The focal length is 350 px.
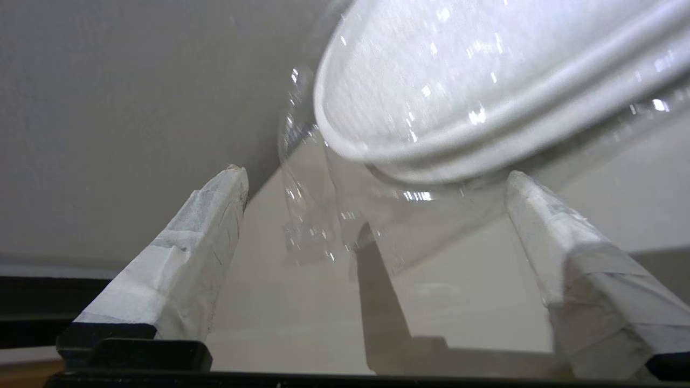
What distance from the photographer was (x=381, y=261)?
191 mm

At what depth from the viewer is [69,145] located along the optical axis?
0.256 m

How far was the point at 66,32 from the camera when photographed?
0.193 meters

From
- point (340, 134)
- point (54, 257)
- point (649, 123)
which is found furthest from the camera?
point (54, 257)

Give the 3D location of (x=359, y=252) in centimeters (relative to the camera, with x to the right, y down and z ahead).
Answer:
(0.8, 3.1, 20.5)

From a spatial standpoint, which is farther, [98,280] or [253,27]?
[98,280]

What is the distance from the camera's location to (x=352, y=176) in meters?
0.211

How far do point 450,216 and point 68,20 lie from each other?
0.228 metres

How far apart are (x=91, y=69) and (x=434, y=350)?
252mm

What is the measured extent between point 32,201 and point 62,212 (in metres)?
0.024

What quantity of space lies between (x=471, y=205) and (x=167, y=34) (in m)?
0.197

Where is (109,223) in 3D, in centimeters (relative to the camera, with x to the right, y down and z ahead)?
(-23.5, 2.5, 34.4)

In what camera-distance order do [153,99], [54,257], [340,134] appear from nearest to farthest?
[340,134] < [153,99] < [54,257]

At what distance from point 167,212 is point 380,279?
25.3 centimetres

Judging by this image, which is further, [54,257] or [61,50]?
[54,257]

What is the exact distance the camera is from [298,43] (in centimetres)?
22.6

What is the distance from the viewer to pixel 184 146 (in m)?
0.279

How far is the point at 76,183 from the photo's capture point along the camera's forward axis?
0.950ft

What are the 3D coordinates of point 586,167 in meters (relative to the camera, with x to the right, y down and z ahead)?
(0.088, -0.012, 0.126)

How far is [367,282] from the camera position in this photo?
196 millimetres

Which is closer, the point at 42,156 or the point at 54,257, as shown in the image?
the point at 42,156

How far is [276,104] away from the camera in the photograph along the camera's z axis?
26.2cm

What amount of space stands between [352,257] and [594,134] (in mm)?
133
